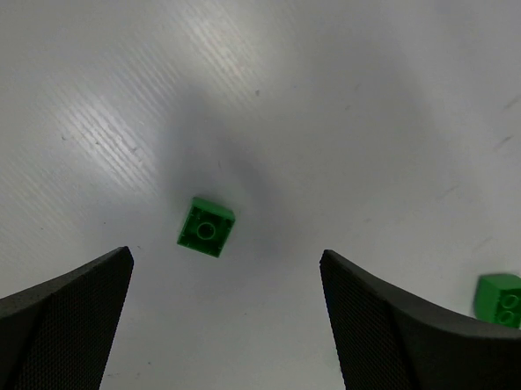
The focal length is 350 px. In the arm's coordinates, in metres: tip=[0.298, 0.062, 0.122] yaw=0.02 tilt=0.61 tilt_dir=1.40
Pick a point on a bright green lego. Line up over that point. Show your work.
Bright green lego: at (498, 293)
Going straight down, the gripper lands at: (212, 196)
Error right in the image ≈ 0.235 m
Error up in the image ≈ -0.083 m
Image right, in the arm's axes = (cos(yaw), sin(yaw)) = (cos(0.02), sin(0.02)) = (1.000, 0.020)
Image up, in the arm's axes = (-sin(yaw), cos(yaw)) = (-0.020, 1.000)
Move = error right × image right + error up × image up = 0.235 × (1.000, 0.020) + (-0.083) × (-0.020, 1.000) = (0.237, -0.078) m
New position = tip + move = (0.298, 0.062) + (0.237, -0.078) = (0.535, -0.016) m
Length of the move = √(0.237² + (-0.078)²) = 0.250 m
Lined up before the move (within 0.02 m)? 0.250 ≥ 0.02, so no
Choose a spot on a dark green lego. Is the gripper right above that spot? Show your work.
Dark green lego: at (209, 223)
Going straight down, the gripper lands at: (212, 196)
Error right in the image ≈ -0.003 m
Error up in the image ≈ -0.015 m
Image right, in the arm's axes = (cos(yaw), sin(yaw)) = (cos(0.02), sin(0.02)) = (1.000, 0.020)
Image up, in the arm's axes = (-sin(yaw), cos(yaw)) = (-0.020, 1.000)
Move = error right × image right + error up × image up = -0.003 × (1.000, 0.020) + (-0.015) × (-0.020, 1.000) = (-0.003, -0.015) m
New position = tip + move = (0.298, 0.062) + (-0.003, -0.015) = (0.295, 0.047) m
Length of the move = √((-0.003)² + (-0.015)²) = 0.015 m
Lined up (within 0.02 m)? 0.015 < 0.02, so yes
